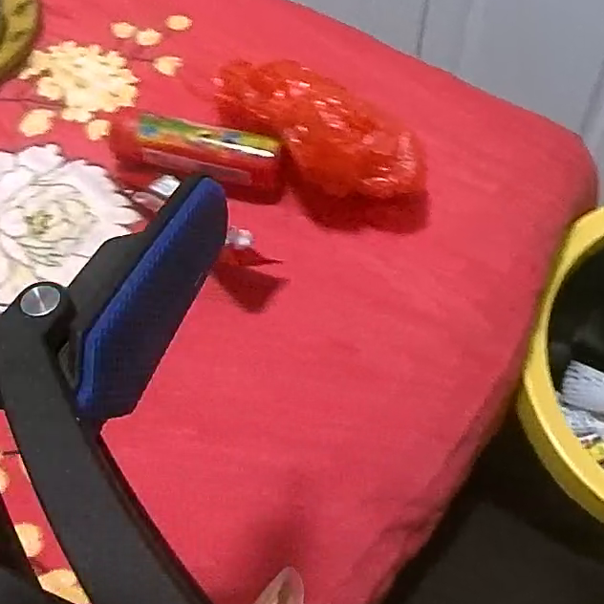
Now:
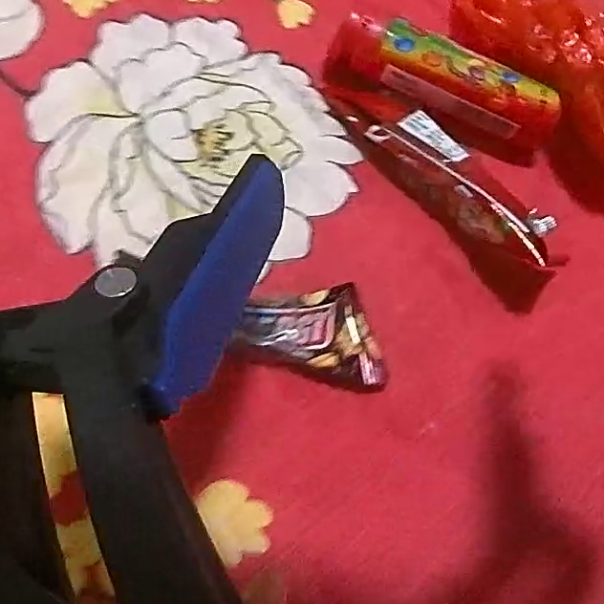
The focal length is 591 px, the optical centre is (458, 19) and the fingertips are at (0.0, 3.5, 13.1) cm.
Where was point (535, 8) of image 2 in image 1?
[250, 78]
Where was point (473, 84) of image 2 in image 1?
[203, 148]
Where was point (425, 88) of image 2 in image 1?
[173, 159]
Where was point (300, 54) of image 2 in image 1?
[101, 156]
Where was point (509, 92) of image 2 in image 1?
[230, 148]
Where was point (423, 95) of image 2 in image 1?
[174, 164]
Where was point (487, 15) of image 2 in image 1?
[225, 95]
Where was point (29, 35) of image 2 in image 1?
out of view
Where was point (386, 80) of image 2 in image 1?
[147, 160]
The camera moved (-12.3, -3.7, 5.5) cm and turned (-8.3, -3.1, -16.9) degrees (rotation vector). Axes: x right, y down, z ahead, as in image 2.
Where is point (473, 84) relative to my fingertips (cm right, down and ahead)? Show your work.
In image 1: (203, 148)
Lens distortion: too large to triangulate
Depth by eye ≈ 21.9 cm
Right of the camera = (x − centre x) × depth / focal length = (473 − 458) × 21.9 / 591 = 0.6 cm
Down from the camera = (y − centre y) × depth / focal length = (84 − 19) × 21.9 / 591 = 2.4 cm
Offset = (right, down, depth) − fingertips = (0.6, 2.4, 21.9) − (0.0, 3.5, 13.1) = (0.6, -1.1, 8.8) cm
Would closing now pinch that exact spot? no
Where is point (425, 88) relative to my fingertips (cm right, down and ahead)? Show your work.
In image 1: (173, 159)
Lens distortion: too large to triangulate
Depth by eye ≈ 21.8 cm
Right of the camera = (x − centre x) × depth / focal length = (425 − 458) × 21.8 / 591 = -1.2 cm
Down from the camera = (y − centre y) × depth / focal length = (88 − 19) × 21.8 / 591 = 2.5 cm
Offset = (right, down, depth) − fingertips = (-1.2, 2.5, 21.8) − (0.0, 3.5, 13.1) = (-1.2, -1.0, 8.7) cm
Would closing now pinch that exact spot? no
